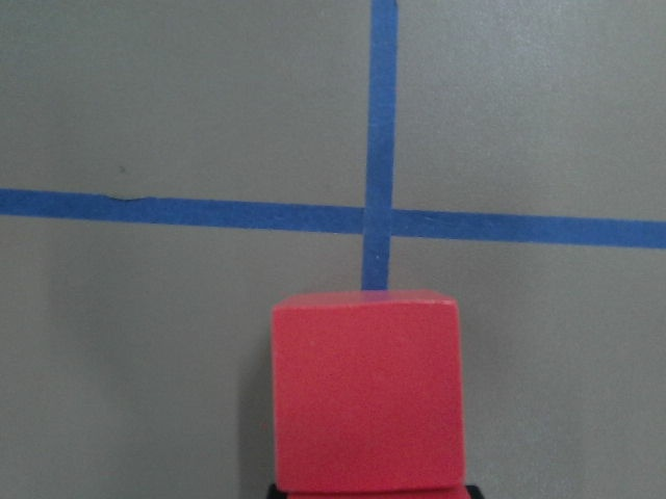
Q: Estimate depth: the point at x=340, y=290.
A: About 17.8cm.
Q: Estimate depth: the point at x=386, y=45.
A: About 17.9cm.
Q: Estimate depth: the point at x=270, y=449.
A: About 17.8cm.
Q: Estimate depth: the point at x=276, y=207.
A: About 17.9cm.
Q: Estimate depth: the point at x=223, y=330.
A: About 17.9cm.
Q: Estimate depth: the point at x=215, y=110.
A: About 18.1cm.
